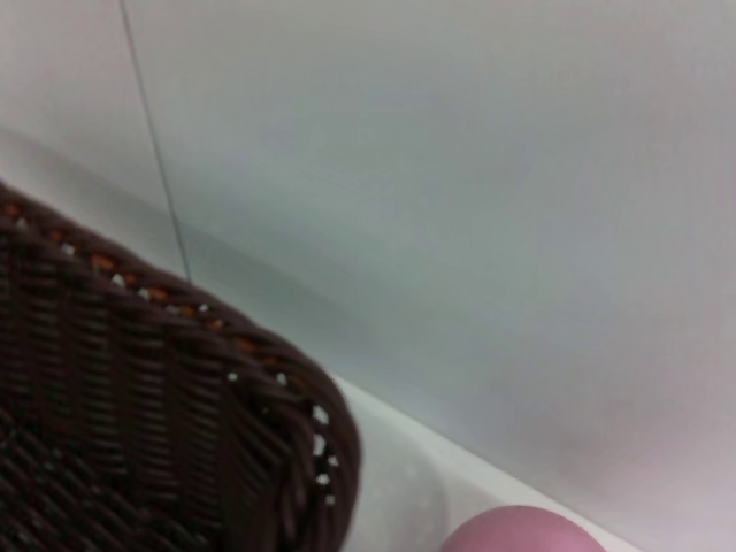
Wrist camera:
Please tell me the depth of pixel (x=621, y=313) as seen from the camera. [inches] Reply in plain English.
From where the picture was taken, pixel (x=621, y=313) is about 7.6 inches away.
Give me the range from the camera to pixel (x=177, y=217). [inches] Reply in plain English.
Pixel (x=177, y=217) lies at roughly 12.5 inches from the camera.
Of pixel (x=380, y=478) and pixel (x=81, y=179), which has the smaller depth? Reply in plain English.
Comparing pixel (x=380, y=478) and pixel (x=81, y=179), the smaller distance from the camera belongs to pixel (x=380, y=478).
Is it pixel (x=554, y=176) or pixel (x=101, y=432) that's closer to the camera? Reply in plain English.
Of pixel (x=554, y=176) and pixel (x=101, y=432), the shallower in depth is pixel (x=554, y=176).
